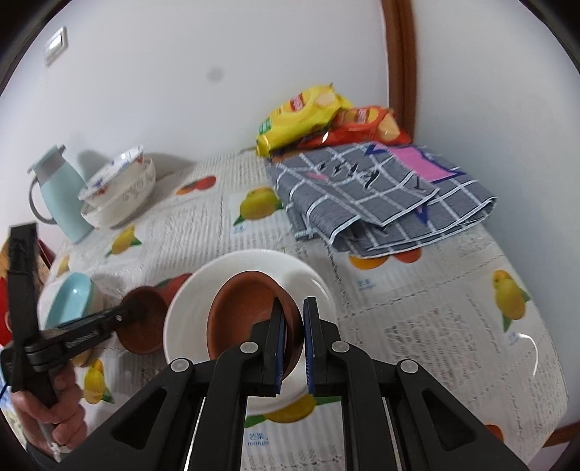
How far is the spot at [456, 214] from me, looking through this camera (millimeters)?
It's roughly 211 mm from the lens.
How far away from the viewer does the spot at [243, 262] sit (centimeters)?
Roughly 17.7 cm from the viewpoint.
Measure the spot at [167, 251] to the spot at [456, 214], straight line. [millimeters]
373 mm or so.
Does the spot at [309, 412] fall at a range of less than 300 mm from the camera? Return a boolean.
true
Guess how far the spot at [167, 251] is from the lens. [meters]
It's about 0.273 m away.
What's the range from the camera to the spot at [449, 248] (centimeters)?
Looks like 21.2 cm.
